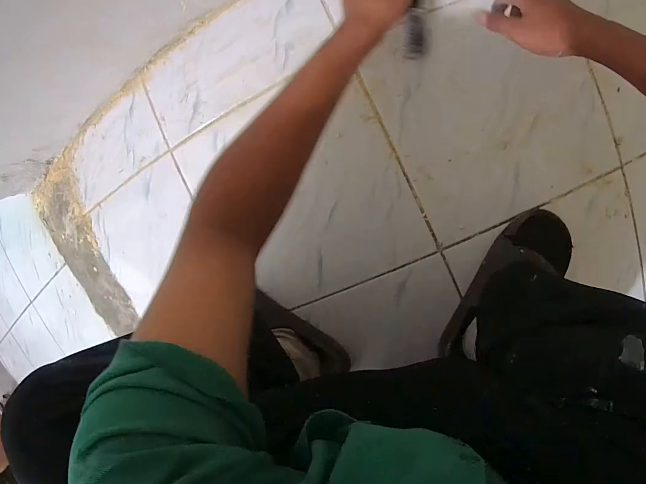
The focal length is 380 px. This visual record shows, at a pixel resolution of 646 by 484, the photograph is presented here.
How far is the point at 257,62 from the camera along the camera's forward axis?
0.456 meters

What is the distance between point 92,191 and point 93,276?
0.177m

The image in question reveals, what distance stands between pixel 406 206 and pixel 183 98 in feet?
1.160

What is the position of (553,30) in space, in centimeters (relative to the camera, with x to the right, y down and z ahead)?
(19.2, -17.9, 23.8)

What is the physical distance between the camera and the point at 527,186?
44.1 cm

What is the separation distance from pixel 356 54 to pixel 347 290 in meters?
0.338

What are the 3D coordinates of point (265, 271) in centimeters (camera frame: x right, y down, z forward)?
(-8.7, 4.5, 55.9)

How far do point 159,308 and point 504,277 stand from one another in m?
0.416

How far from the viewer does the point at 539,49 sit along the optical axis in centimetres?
24.9

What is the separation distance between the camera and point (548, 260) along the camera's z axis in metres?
0.444

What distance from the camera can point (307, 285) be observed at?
0.554 metres

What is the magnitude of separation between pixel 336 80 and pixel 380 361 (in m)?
0.420

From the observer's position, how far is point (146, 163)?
535 mm

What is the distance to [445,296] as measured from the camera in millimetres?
511

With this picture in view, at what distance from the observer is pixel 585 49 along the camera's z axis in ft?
0.727

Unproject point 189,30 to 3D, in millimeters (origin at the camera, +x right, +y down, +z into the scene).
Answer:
(-204, -288, 451)

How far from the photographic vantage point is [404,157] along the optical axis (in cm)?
46.1

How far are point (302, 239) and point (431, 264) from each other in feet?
0.600
